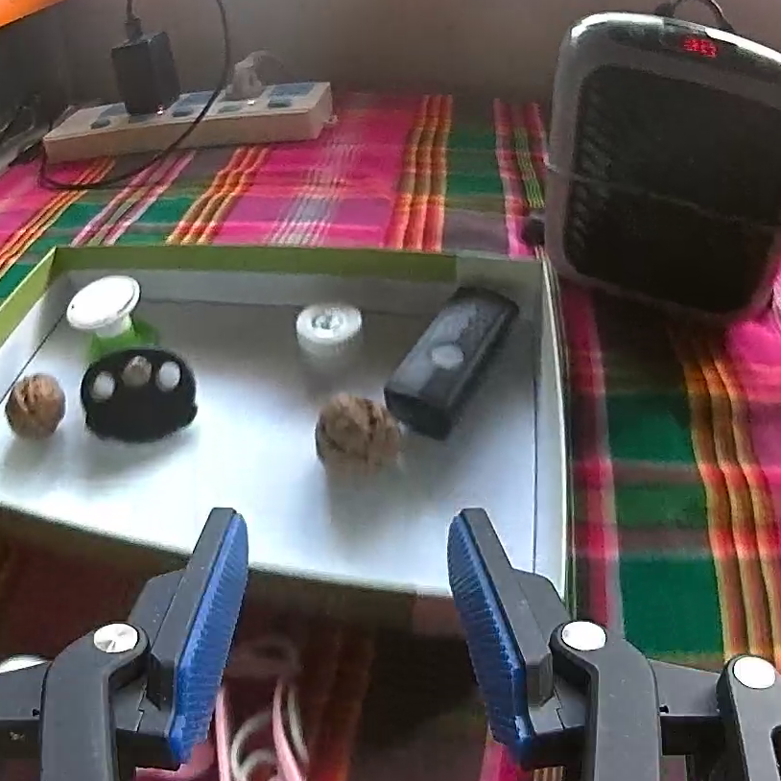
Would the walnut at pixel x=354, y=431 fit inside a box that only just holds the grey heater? yes
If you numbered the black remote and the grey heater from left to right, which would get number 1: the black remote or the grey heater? the black remote
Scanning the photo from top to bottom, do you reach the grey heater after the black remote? no
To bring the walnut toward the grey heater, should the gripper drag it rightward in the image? yes
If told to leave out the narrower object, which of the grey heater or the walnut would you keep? the grey heater
